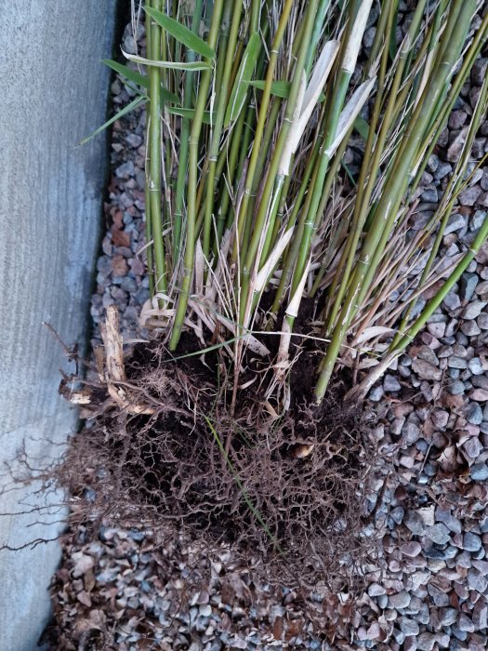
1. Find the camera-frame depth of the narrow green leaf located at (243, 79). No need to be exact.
26 inches
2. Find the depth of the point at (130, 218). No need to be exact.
37 inches
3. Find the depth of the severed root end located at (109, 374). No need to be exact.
30 inches
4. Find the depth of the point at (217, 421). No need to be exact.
30 inches
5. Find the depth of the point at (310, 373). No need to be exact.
30 inches
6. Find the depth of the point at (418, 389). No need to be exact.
35 inches
